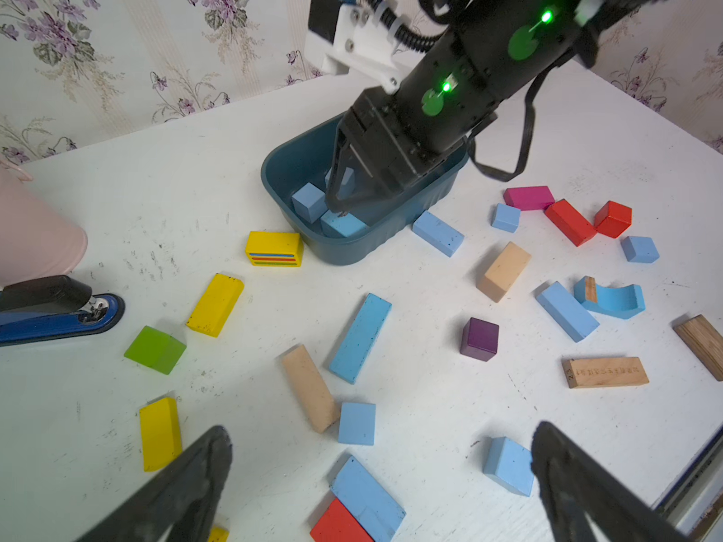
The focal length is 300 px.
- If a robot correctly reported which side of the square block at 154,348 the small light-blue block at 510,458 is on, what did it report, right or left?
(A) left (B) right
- (B)
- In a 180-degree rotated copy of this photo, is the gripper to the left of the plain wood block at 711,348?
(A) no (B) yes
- (A)
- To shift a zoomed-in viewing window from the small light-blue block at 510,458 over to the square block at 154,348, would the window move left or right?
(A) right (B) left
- (B)
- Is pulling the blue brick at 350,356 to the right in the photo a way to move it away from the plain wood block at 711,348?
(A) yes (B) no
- (B)
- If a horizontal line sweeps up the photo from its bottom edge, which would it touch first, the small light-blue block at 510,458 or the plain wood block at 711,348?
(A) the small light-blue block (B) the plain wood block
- (A)
